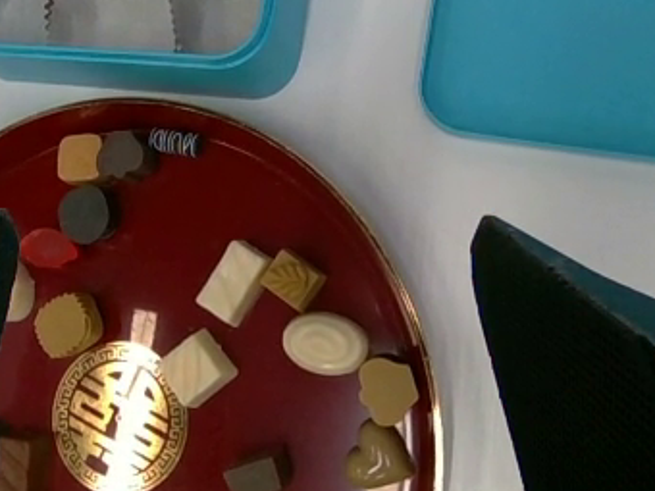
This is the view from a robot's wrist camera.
- If you counted objects on each side of the photo's vertical midline, which side's count, left or right, would include the square teal box at (118, 64)?
= left
- Which way must the camera pan, right or left, for the square teal box at (118, 64) to arrive at the middle of the frame?
= left
